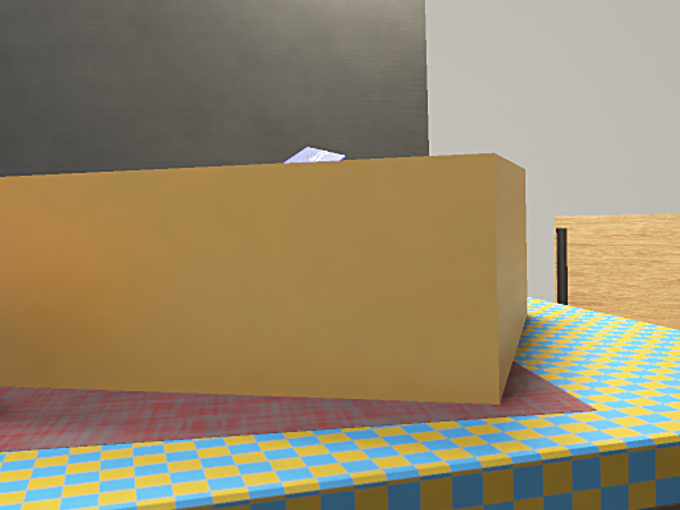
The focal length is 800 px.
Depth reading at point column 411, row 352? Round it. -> around 40 centimetres
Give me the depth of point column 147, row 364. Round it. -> around 44 centimetres
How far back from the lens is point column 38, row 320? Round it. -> around 45 centimetres
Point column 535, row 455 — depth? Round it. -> around 31 centimetres
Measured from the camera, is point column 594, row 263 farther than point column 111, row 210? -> yes
